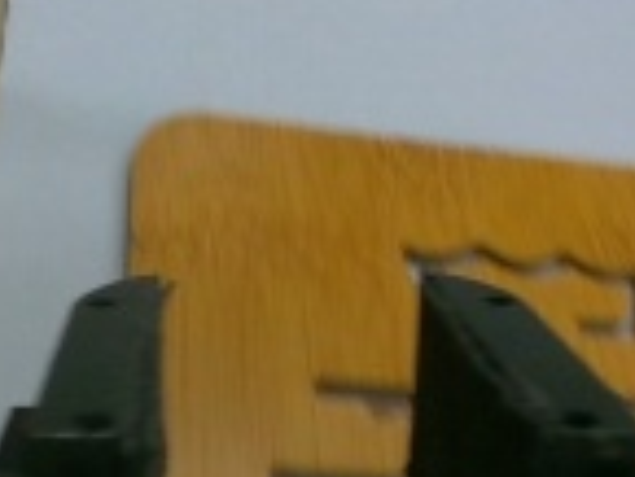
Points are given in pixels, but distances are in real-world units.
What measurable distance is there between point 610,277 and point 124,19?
0.104 metres

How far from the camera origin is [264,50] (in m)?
0.192

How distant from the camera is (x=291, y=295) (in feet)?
0.513

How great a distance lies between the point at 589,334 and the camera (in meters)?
0.170

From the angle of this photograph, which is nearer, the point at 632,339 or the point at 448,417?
the point at 448,417

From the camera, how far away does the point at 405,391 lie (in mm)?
153

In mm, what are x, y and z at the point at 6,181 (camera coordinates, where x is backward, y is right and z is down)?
(-158, -53, -10)

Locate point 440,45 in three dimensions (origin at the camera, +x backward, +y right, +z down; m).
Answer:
(-0.208, 0.025, -0.041)

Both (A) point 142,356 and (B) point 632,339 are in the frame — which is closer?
(A) point 142,356

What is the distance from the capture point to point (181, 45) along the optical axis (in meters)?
0.186

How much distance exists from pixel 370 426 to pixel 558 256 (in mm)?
55

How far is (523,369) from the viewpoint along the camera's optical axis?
8.3cm

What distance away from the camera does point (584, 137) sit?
0.204 metres

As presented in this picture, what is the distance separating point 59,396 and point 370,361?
8.2 centimetres

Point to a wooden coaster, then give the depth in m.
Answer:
[273,225], 0.164 m

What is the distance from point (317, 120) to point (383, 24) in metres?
0.034

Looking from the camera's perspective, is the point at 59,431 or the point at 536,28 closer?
the point at 59,431

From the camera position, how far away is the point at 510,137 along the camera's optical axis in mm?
197
